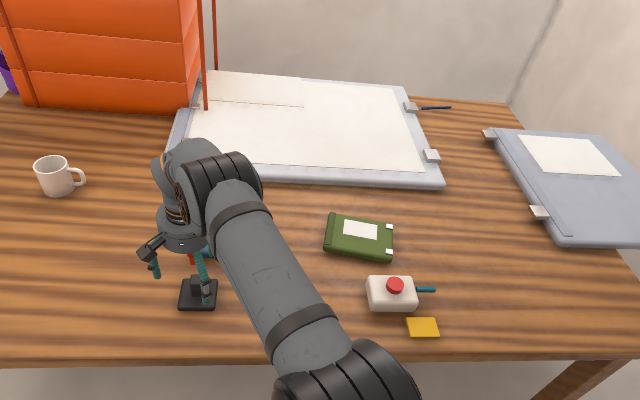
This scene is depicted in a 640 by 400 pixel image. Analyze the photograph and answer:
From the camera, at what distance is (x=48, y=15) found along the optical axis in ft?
3.83

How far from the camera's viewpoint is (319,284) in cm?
100.0

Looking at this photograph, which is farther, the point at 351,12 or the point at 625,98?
the point at 351,12

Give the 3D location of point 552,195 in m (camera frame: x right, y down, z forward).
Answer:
(0.737, -0.014, 1.329)

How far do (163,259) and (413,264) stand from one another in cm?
62.0

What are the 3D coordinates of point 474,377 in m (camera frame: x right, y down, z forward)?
(0.616, 0.708, 1.671)

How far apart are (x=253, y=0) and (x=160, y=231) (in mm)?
1962

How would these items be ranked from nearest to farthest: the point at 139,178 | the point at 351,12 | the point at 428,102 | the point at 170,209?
1. the point at 170,209
2. the point at 139,178
3. the point at 428,102
4. the point at 351,12

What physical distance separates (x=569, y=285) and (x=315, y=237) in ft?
2.23

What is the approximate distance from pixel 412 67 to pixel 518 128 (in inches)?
46.26

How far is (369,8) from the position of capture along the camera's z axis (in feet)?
7.91

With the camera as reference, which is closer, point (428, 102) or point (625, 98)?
point (428, 102)

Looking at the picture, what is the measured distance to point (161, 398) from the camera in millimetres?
1462

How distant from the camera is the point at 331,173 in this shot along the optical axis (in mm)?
1257

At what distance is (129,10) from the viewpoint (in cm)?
117.6

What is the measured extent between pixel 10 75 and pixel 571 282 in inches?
70.39

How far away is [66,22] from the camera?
1.19 m

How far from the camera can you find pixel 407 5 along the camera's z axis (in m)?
2.42

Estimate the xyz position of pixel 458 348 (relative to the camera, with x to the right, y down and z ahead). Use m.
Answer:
(0.306, 0.328, 0.925)

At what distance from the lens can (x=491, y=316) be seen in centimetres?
99.8

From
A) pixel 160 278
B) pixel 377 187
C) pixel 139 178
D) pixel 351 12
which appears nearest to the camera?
pixel 160 278

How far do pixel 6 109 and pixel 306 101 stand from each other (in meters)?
0.97

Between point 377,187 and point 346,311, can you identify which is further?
point 377,187
